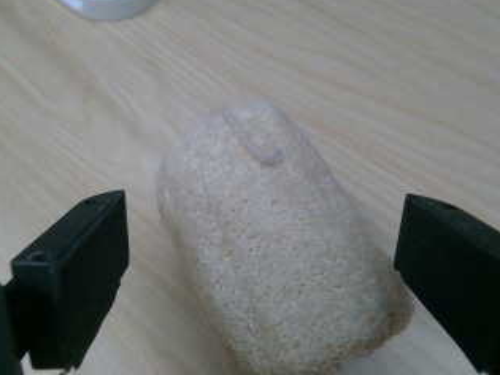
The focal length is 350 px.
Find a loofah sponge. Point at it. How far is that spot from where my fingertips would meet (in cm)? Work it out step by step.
Where the fingertips would meet: pixel (255, 204), depth ≈ 11.2 cm
Loofah sponge: pixel (302, 291), depth ≈ 9.2 cm
Forward = object depth - fingertip depth = 9.2 - 11.2 = -2.0 cm
Right of the fingertips ≈ 1.1 cm
Down from the fingertips ≈ 2.2 cm
Total distance = √(forward² + right² + down²) = √((-2.0)² + 1.1² + 2.2²) = 3.2 cm
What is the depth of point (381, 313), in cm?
9.2
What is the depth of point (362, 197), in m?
0.171
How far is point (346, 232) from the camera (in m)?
0.098
